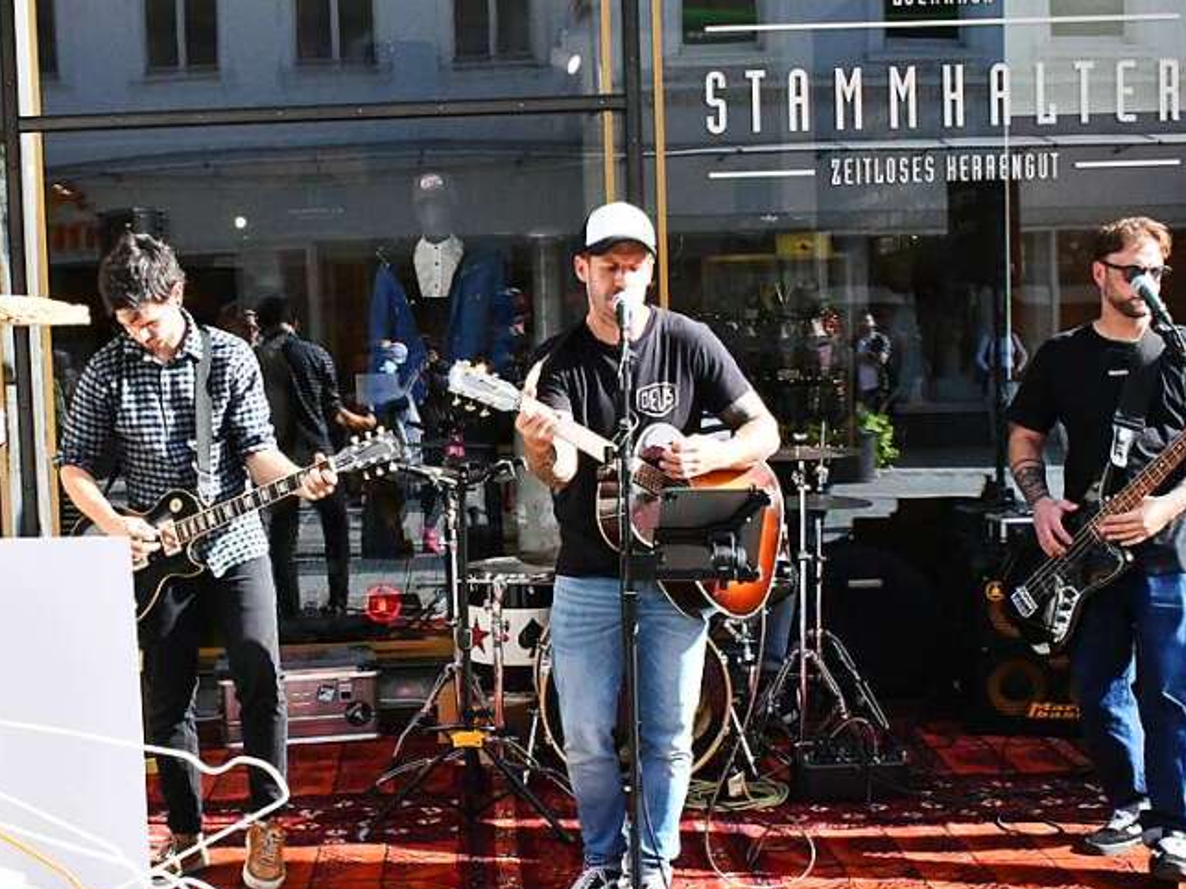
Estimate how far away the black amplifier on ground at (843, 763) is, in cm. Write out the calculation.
Edge pixels: (790, 763), (909, 764)
True span ~ 38.8 cm
Apparent span = sqrt((909 - 790)**2 + (764 - 763)**2) = 119 px
Focal length ~ 1900 px
Depth = focal length * true span / apparent span = 1900 * 38.8 / 119 = 619.5 cm
